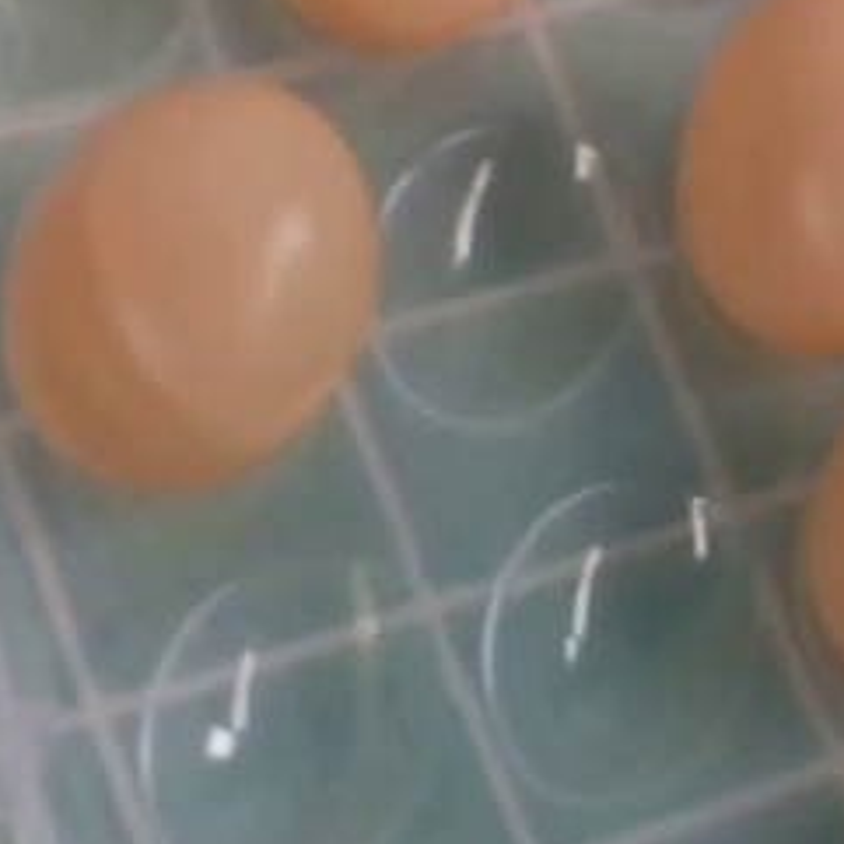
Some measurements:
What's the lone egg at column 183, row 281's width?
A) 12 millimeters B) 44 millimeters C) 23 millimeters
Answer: B
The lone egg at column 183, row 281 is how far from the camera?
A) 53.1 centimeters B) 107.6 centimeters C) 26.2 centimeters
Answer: C
